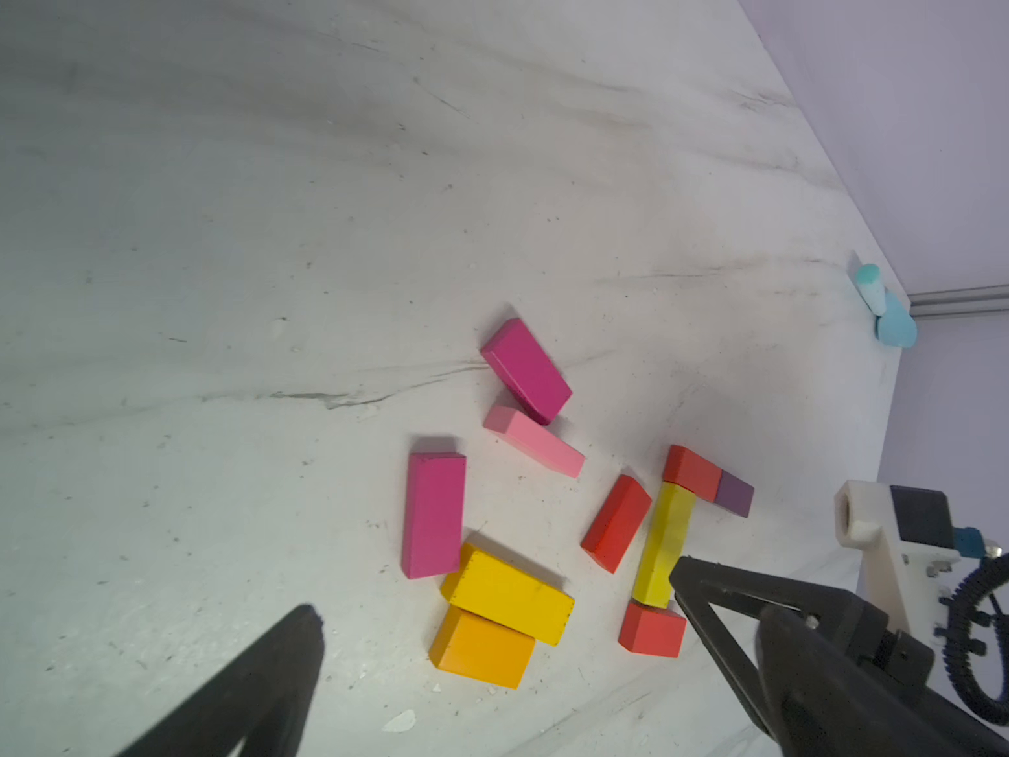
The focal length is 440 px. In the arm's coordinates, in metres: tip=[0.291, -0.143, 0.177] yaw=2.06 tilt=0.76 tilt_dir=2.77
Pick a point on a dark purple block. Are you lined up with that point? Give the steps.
Dark purple block: at (734, 496)
Going straight down, the gripper lands at: (362, 486)
Offset right in the picture ≈ 0.322 m
Offset up in the picture ≈ -0.049 m
Picture right, in the arm's axes = (cos(yaw), sin(yaw)) = (cos(2.06), sin(2.06)) = (-0.470, 0.883)
Picture up, in the arm's axes = (-sin(yaw), cos(yaw)) = (-0.883, -0.470)
Move = offset right · picture right + offset up · picture up = 0.322 · (-0.470, 0.883) + (-0.049) · (-0.883, -0.470) = (-0.108, 0.307) m
Goal = tip + move = (0.291, -0.143) + (-0.108, 0.307) = (0.183, 0.164) m
Length of the move = √((-0.108)² + 0.307²) = 0.325 m
Lined up (within 0.02 m)? 0.325 ≥ 0.02, so no
